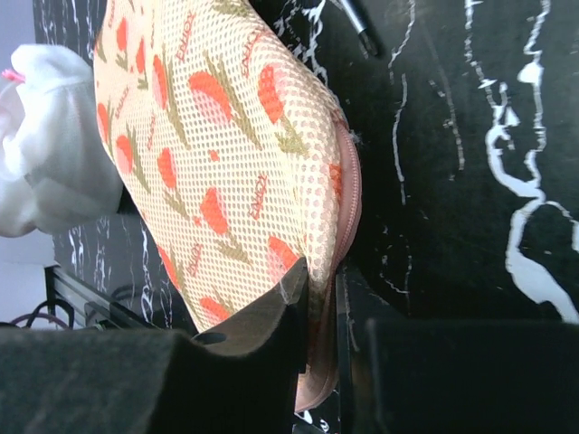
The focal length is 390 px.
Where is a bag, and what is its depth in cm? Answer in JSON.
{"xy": [40, 181], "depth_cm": 31.0}
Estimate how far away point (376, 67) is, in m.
0.172
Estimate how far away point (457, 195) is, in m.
0.152
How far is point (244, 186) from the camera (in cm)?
16.8
